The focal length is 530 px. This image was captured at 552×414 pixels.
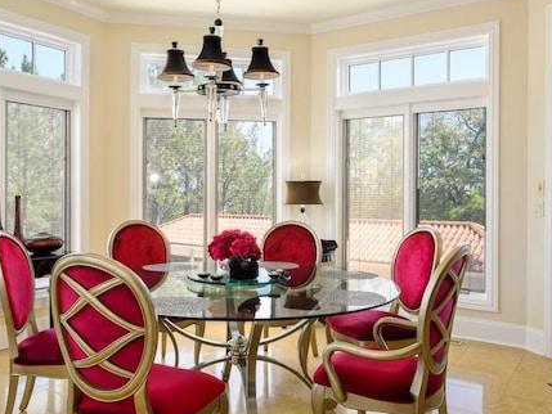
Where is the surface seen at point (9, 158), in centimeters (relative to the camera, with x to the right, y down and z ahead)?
(-224, -41, 438)

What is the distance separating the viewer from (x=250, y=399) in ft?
9.09

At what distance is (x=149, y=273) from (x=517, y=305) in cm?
310

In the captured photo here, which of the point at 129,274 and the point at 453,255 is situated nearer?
the point at 129,274

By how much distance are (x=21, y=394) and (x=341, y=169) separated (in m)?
3.44

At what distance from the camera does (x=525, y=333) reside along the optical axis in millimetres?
4489

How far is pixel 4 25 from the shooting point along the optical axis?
4252mm

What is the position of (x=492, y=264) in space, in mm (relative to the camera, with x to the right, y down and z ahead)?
(1853, 492, 4639)

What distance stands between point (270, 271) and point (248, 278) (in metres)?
0.31

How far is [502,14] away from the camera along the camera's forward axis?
455cm

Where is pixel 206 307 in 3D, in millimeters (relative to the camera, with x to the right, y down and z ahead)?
(-317, 460, 2407)

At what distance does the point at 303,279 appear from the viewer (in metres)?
3.18

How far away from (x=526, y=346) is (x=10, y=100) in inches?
186

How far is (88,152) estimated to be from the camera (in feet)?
16.0

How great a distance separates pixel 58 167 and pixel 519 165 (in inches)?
159

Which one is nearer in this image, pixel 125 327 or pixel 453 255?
pixel 125 327

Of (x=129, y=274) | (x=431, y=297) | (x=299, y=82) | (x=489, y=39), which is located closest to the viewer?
(x=129, y=274)

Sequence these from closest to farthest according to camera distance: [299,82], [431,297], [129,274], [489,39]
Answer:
[129,274]
[431,297]
[489,39]
[299,82]

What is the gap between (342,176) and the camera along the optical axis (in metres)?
5.39

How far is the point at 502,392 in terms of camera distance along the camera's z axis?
3498 millimetres

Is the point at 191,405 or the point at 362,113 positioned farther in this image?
the point at 362,113

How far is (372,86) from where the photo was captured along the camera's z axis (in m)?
5.23

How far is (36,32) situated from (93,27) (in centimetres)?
58
